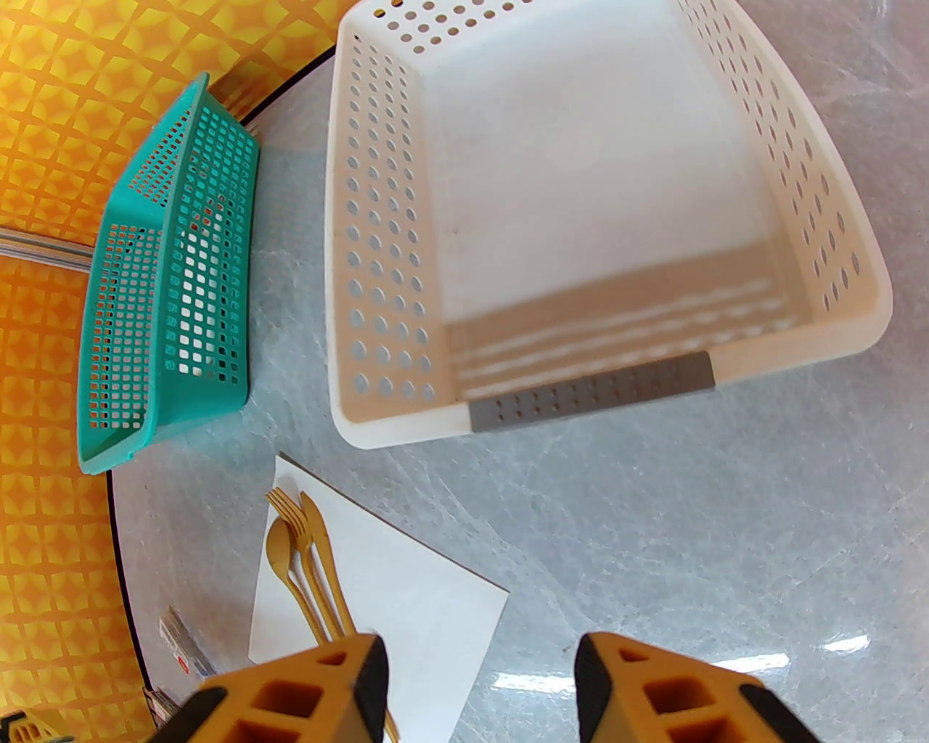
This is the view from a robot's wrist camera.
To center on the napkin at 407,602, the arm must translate left.
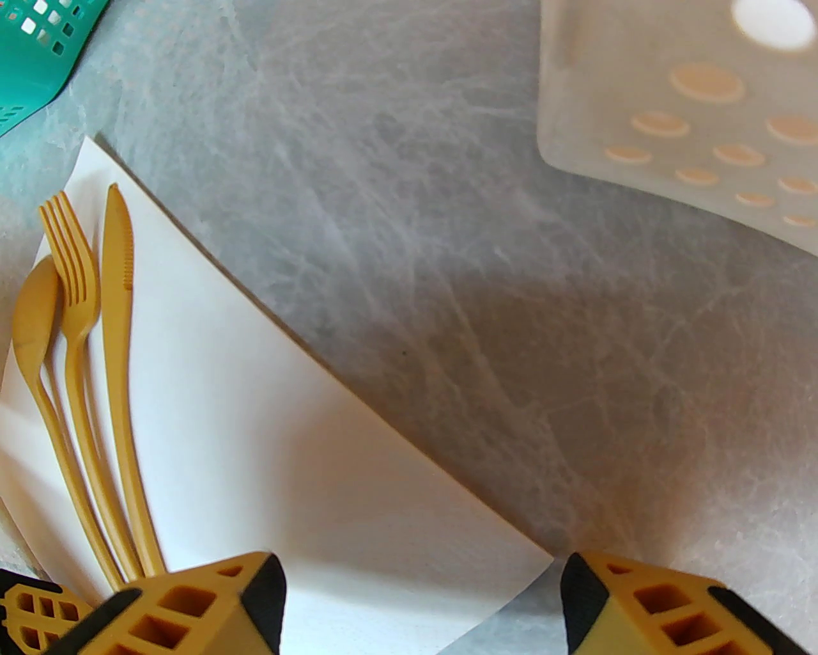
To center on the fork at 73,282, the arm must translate left.
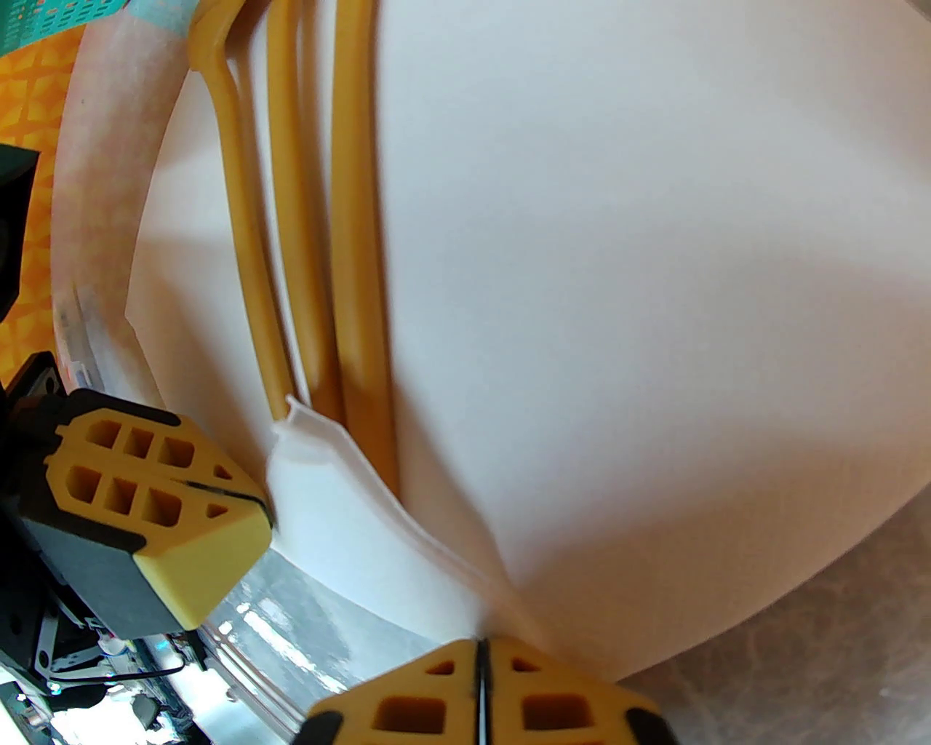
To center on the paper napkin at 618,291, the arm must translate right.
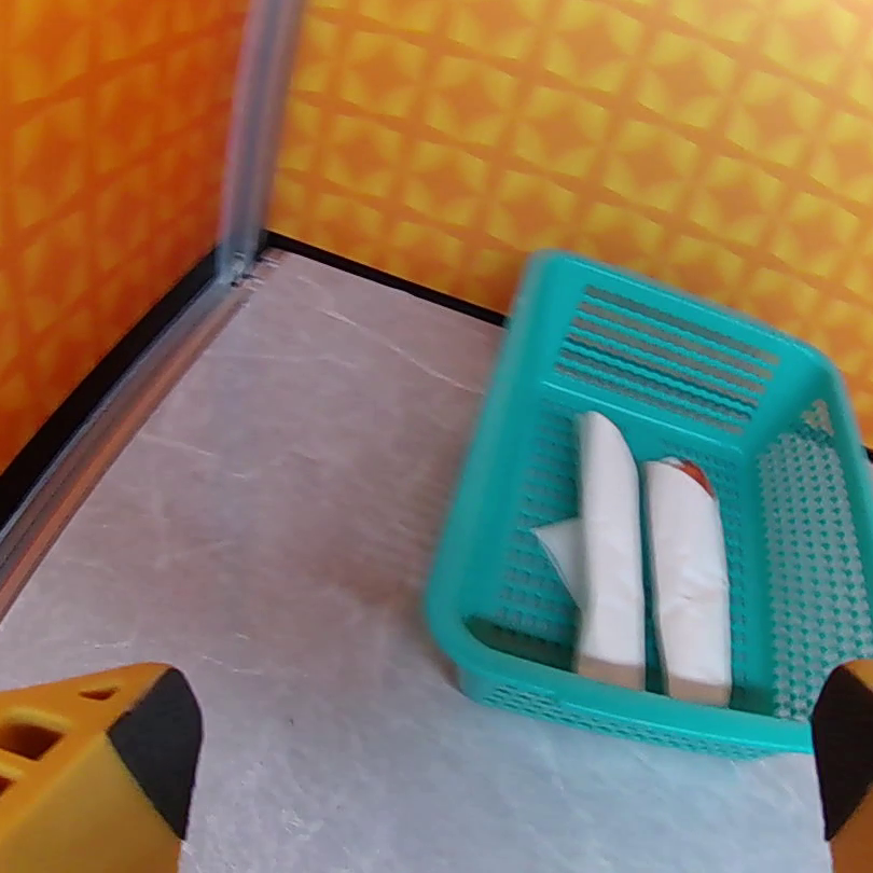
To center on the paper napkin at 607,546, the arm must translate right.
